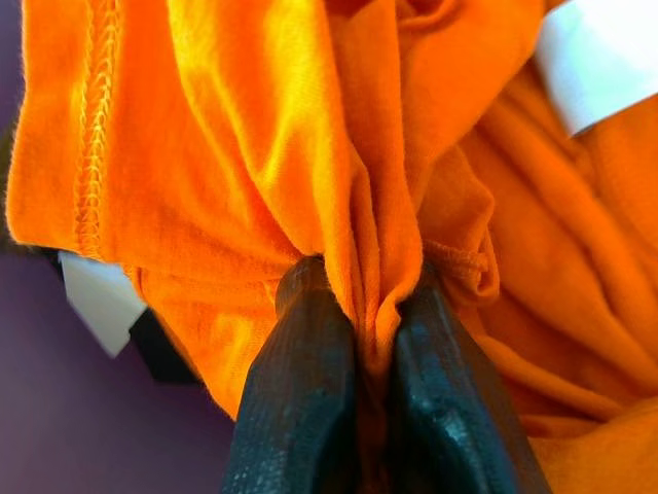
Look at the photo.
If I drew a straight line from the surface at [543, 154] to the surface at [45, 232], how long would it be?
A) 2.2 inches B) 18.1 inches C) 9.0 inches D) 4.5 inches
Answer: D)
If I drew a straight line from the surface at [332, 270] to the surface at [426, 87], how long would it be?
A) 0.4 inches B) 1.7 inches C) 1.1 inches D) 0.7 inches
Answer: B)
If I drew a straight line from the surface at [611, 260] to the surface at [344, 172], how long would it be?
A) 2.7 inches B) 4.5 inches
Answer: A)
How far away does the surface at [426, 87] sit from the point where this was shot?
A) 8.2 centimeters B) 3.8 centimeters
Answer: A)
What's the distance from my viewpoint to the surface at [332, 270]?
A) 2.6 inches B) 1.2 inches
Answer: A)
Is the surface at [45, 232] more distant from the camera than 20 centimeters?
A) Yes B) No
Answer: B)
